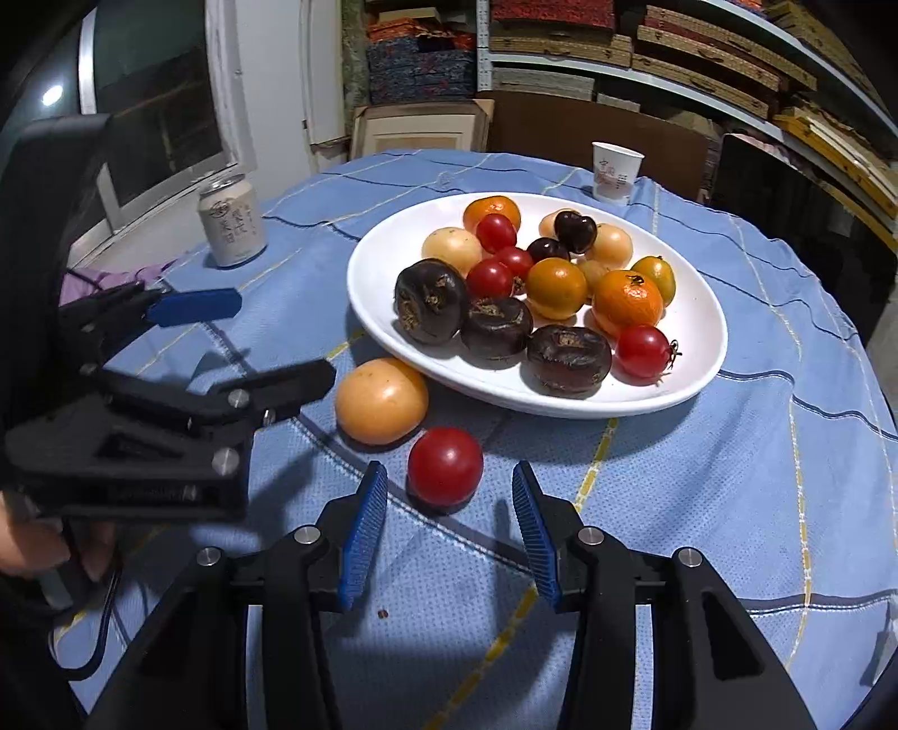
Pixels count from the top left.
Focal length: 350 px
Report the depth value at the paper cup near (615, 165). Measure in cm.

35.3cm

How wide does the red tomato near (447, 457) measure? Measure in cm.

2.9cm

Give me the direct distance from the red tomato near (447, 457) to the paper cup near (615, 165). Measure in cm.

44.4cm

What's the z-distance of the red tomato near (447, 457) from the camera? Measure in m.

0.130m

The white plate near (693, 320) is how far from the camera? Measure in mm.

195mm

